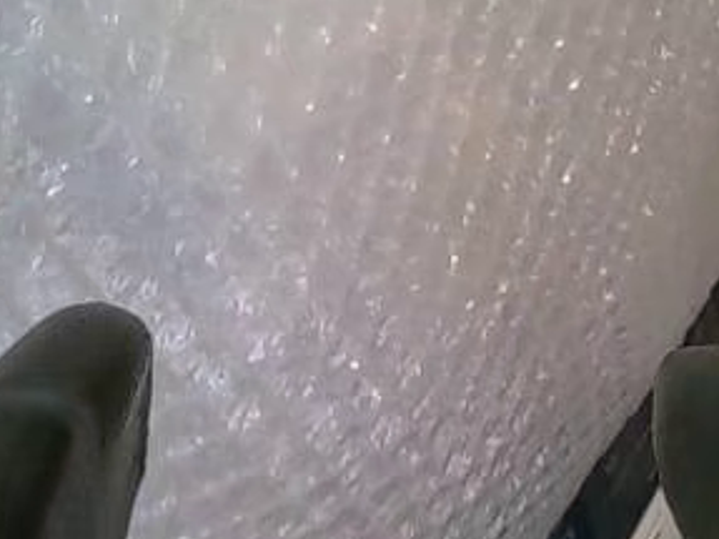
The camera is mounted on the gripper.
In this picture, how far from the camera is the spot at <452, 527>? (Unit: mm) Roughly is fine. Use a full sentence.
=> Along the camera's viewing axis, the spot at <452, 527> is 219 millimeters out.
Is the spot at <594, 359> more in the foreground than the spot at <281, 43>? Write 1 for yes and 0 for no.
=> 0
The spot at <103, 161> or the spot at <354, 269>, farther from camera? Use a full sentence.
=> Comparing the spot at <103, 161> with the spot at <354, 269>, the object at greater depth is the spot at <354, 269>.
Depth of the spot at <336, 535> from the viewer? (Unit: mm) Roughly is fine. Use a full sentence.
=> Measured from the camera, the spot at <336, 535> is 188 millimeters away.
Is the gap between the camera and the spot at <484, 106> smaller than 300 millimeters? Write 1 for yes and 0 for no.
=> 1
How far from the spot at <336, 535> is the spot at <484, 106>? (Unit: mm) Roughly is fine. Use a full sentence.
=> A straight line from the spot at <484, 106> to the spot at <336, 535> would be 83 millimeters long.
